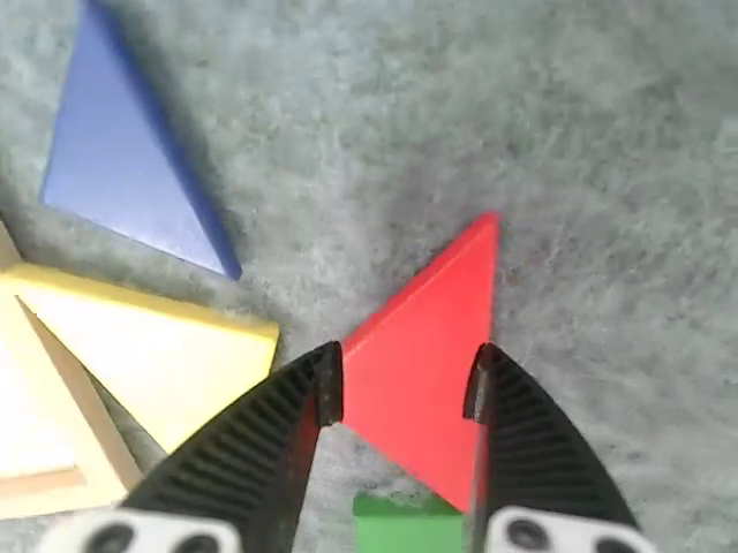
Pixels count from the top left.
- nearer item, the red triangle at x=430, y=328 vs point x=552, y=486: point x=552, y=486
- point x=23, y=459–the red triangle at x=430, y=328 distance: 14.0cm
- estimated depth of point x=543, y=101: 11.7cm
- point x=401, y=214 distance from viewpoint: 13.1cm
- point x=223, y=66 distance to camera: 11.5cm
- range to point x=23, y=459: 17.1cm
- camera range to point x=44, y=241: 13.8cm
- point x=181, y=346 z distance from camera: 14.2cm
